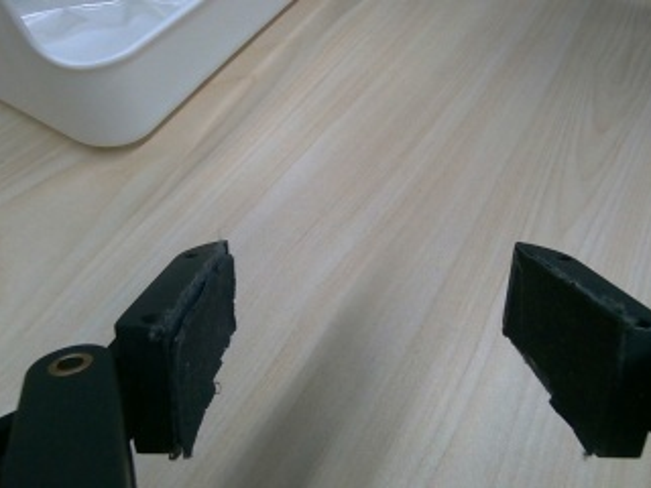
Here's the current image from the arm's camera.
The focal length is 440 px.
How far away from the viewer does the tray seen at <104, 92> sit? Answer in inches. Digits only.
6.6

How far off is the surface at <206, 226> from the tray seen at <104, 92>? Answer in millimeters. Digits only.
63

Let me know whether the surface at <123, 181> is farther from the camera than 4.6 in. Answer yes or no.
yes

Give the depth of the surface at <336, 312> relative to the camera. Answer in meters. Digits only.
0.170

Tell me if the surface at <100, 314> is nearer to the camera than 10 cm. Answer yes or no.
no

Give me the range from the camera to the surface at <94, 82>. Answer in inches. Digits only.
6.3

